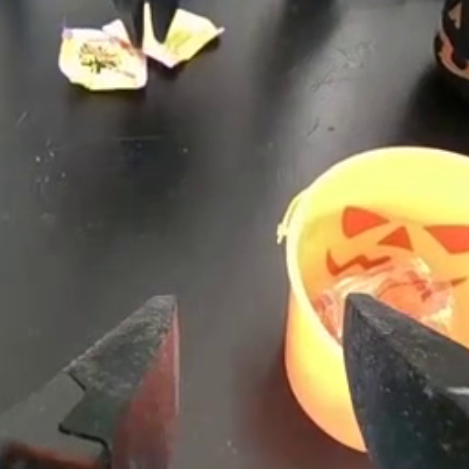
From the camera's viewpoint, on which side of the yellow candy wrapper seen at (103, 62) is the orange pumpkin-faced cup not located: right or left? left
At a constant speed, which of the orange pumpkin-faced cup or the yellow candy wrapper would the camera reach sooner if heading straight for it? the orange pumpkin-faced cup
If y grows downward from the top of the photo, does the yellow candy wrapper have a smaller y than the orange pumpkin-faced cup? yes
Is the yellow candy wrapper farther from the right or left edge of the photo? right
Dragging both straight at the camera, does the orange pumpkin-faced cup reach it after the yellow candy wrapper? no
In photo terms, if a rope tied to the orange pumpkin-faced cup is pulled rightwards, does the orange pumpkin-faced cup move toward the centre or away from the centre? away from the centre
